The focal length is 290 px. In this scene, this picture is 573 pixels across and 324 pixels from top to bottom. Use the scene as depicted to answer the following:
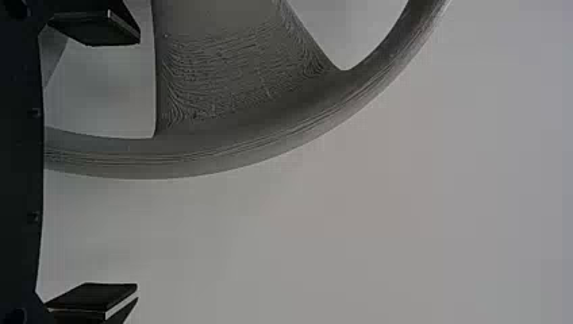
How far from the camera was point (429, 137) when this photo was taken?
221 mm

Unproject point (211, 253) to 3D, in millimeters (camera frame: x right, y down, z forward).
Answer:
(-57, 66, 218)

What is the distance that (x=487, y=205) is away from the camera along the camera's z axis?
226 millimetres

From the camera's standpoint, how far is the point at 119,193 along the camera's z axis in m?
0.213

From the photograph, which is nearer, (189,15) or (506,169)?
(189,15)

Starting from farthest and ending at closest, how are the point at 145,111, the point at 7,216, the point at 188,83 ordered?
the point at 145,111, the point at 188,83, the point at 7,216

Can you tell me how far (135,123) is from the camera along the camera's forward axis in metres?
0.211

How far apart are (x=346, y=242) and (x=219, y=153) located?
0.466ft

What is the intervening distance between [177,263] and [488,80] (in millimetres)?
274

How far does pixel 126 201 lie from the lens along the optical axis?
21.3cm

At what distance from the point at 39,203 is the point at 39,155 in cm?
1.3

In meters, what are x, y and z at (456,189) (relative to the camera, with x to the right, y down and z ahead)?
(0.130, 0.019, 0.224)

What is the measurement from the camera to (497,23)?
219 millimetres

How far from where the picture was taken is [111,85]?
0.208 meters

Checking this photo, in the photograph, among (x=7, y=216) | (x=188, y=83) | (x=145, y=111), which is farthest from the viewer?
(x=145, y=111)

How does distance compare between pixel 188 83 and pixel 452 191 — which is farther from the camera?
pixel 452 191

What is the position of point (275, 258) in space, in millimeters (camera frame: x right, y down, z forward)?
(-10, 71, 221)

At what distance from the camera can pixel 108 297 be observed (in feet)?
0.374

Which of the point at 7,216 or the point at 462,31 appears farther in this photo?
the point at 462,31

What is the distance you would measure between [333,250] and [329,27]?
16.7 centimetres

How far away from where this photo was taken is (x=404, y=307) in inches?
8.94

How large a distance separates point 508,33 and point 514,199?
128 millimetres

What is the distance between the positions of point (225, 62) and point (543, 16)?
0.809 ft
